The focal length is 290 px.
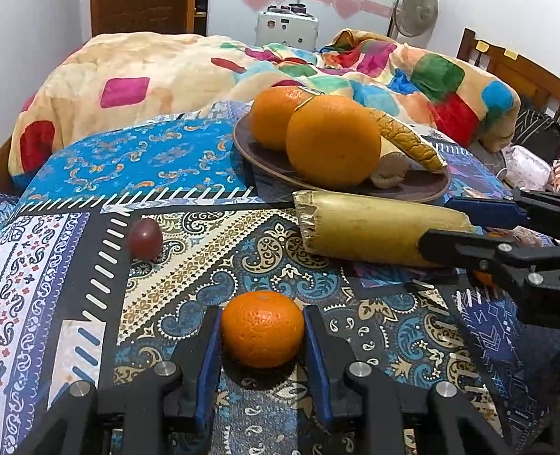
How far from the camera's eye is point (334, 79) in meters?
0.571

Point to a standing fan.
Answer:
(415, 7)

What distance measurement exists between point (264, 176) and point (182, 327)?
0.132 meters

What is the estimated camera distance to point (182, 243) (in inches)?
6.30

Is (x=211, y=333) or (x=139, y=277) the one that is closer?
(x=211, y=333)

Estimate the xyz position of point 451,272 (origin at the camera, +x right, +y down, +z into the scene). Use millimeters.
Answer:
(113, 28, 164)

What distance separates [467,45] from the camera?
46.09 inches

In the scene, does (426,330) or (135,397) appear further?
(426,330)

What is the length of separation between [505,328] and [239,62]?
71.9 centimetres

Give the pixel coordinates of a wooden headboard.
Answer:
(518, 66)

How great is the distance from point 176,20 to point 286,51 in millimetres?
1687

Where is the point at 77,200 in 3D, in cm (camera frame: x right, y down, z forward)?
(-15.1, -2.2, 17.8)

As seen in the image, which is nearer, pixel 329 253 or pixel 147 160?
pixel 329 253

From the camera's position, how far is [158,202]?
0.183 meters

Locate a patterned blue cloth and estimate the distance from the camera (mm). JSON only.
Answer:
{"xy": [178, 163], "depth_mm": 222}

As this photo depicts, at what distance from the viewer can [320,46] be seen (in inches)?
70.20

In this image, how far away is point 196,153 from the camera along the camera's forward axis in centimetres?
23.6

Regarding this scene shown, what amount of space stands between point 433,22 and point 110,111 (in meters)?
1.984

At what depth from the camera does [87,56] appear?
47.0 cm

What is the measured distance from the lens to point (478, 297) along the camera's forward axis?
150mm
